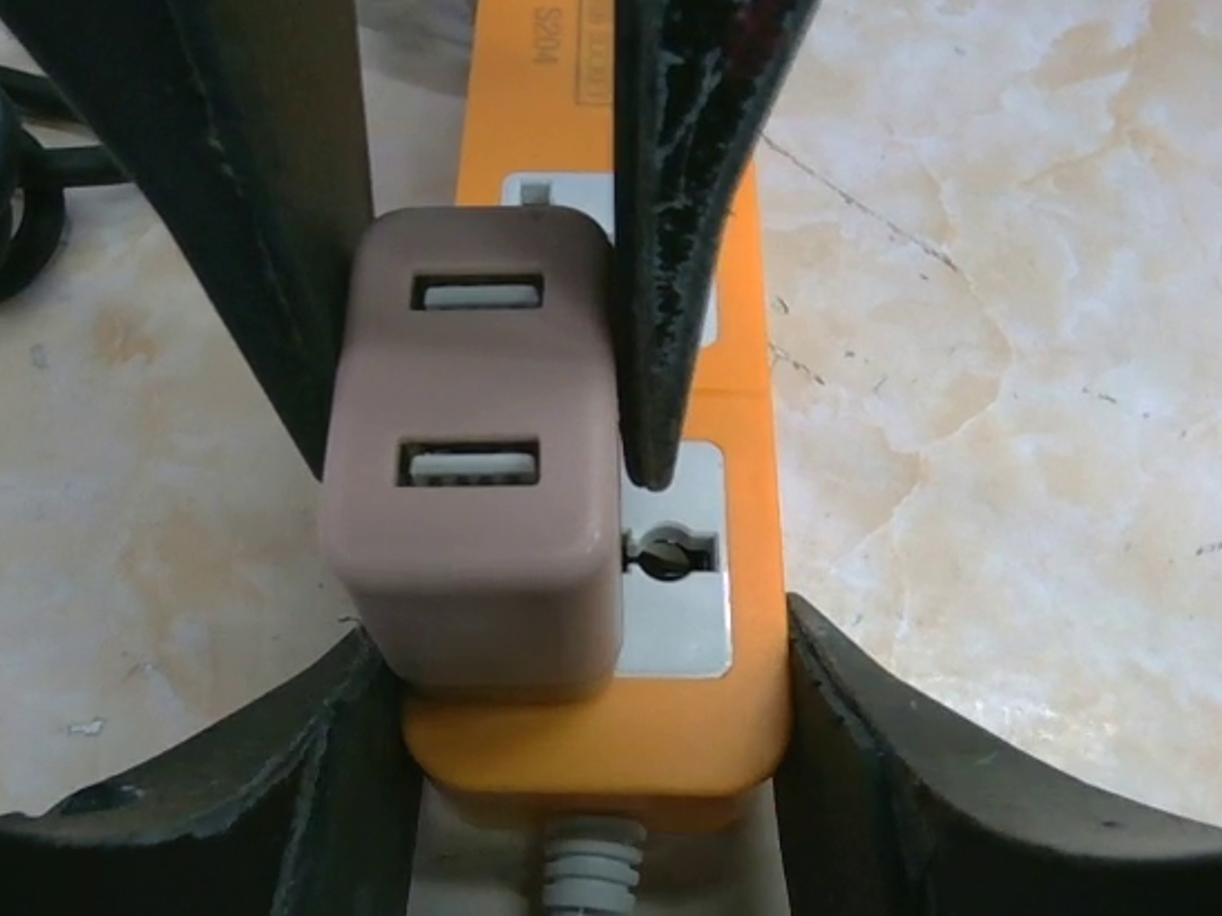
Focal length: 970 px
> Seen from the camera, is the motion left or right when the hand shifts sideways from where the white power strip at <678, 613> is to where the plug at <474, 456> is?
Left
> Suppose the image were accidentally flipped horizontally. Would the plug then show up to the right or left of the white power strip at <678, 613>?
Right
